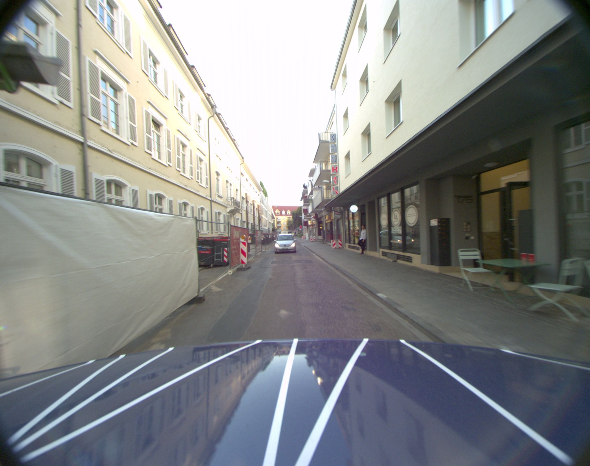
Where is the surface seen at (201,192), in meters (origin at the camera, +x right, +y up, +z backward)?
(-7.67, 3.49, -16.80)

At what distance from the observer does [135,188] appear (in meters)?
9.47

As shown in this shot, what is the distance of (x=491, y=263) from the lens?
638 centimetres

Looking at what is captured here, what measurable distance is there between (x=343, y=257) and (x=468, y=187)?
7.46m

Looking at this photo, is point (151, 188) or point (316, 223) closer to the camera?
point (151, 188)

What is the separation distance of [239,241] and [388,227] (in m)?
7.03

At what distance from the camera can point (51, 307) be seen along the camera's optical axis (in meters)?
1.75

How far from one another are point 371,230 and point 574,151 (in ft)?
28.3

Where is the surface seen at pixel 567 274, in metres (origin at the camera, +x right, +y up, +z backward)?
(4.49, -0.65, -3.42)

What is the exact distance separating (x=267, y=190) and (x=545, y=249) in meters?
68.4

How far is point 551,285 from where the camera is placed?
12.0 ft

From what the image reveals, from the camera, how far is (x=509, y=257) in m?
4.56

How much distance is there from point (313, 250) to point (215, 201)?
404 inches

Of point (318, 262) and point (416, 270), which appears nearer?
point (416, 270)

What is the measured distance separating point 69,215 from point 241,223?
29312 millimetres

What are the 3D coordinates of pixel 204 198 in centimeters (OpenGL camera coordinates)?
(-764, 307, -1718)

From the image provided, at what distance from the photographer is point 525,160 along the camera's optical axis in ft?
15.7

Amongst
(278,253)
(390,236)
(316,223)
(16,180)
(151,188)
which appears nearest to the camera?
(16,180)

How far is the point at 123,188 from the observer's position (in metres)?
8.90

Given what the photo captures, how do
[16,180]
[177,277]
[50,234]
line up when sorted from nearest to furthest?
[50,234] → [177,277] → [16,180]

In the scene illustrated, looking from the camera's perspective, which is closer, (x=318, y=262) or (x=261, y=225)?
(x=318, y=262)

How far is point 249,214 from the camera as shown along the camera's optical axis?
3810 centimetres

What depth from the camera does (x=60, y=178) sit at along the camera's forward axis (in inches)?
250
